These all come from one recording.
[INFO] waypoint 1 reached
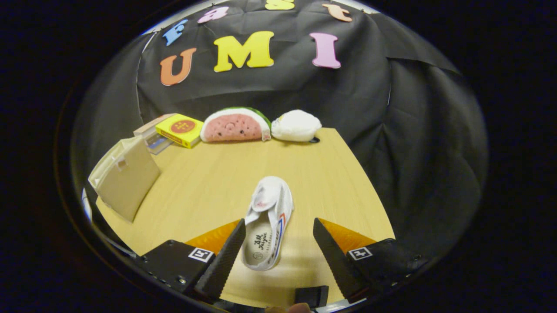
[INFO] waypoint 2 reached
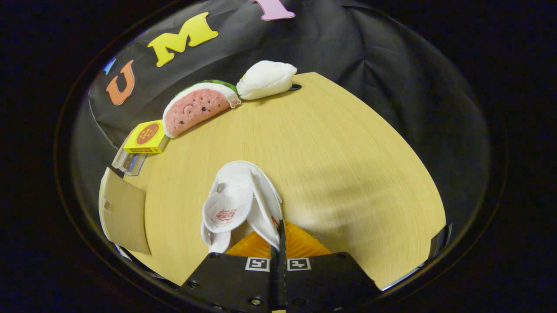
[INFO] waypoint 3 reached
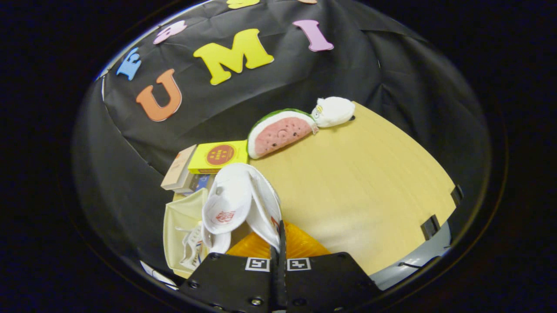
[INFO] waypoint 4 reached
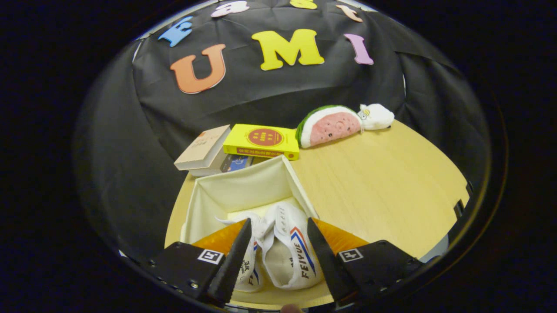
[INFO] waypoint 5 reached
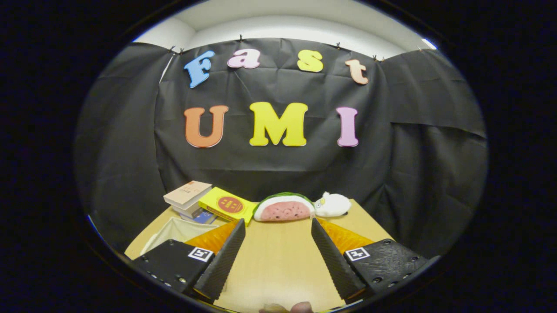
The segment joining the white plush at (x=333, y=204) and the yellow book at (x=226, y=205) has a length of 517 millimeters.
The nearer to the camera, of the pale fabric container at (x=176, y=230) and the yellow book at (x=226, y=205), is the pale fabric container.
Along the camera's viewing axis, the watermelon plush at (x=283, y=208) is 601 millimeters out.
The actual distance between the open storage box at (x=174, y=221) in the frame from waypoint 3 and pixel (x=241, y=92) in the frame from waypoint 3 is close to 721 millimeters.
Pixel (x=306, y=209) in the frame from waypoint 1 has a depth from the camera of 272 millimeters.
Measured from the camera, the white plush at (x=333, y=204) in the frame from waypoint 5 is 614 millimeters away.
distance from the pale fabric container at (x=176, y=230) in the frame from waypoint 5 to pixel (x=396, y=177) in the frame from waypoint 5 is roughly 1333 millimeters
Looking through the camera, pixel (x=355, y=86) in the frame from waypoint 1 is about 628 millimeters away.
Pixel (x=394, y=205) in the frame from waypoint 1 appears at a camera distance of 561 millimeters.
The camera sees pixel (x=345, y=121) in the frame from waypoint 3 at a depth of 531 millimeters.
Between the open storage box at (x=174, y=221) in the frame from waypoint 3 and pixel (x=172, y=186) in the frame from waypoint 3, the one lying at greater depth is pixel (x=172, y=186) in the frame from waypoint 3.
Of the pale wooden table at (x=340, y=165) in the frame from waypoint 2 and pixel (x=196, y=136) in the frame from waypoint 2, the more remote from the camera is pixel (x=196, y=136) in the frame from waypoint 2.
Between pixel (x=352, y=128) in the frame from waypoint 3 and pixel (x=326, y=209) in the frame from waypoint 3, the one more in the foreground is pixel (x=326, y=209) in the frame from waypoint 3.
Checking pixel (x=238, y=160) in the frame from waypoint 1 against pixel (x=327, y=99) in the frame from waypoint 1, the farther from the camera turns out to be pixel (x=327, y=99) in the frame from waypoint 1.
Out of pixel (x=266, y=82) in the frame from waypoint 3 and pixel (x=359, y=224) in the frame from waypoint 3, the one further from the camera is pixel (x=266, y=82) in the frame from waypoint 3.
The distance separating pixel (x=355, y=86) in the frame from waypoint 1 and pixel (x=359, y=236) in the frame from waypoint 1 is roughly 856 millimeters.
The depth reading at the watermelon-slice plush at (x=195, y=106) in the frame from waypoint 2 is 338 millimeters.
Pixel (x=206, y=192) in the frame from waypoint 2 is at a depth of 218 millimeters.
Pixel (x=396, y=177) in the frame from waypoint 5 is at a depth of 787 millimeters.
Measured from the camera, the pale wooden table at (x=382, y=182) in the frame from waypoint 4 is 315 millimeters away.
